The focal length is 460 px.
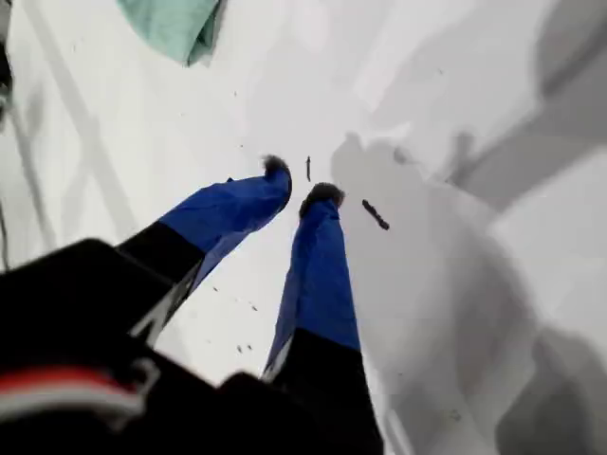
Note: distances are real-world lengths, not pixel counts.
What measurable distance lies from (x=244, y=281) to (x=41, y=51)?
1.046 ft

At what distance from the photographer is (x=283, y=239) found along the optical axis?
0.221 m

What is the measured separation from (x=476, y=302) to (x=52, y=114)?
397 millimetres

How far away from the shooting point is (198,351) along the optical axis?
0.284 meters

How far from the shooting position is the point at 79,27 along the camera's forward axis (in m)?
0.355

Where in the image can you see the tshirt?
(175, 27)

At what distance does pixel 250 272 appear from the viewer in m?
0.246

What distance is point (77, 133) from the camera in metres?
0.380

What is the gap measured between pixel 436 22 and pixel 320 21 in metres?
0.053

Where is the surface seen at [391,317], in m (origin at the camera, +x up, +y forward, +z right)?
(-0.035, 0.184, 0.036)

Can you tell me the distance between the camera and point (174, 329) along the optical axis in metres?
0.299

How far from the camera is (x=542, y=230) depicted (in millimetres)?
139

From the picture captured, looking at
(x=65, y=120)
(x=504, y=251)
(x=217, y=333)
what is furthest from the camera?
(x=65, y=120)

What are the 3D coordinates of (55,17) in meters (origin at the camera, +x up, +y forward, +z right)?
(0.172, 0.383, -0.200)

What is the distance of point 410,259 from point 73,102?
1.068 feet

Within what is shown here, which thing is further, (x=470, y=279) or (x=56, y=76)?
(x=56, y=76)

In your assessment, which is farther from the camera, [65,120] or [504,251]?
[65,120]

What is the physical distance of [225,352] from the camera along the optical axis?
266mm
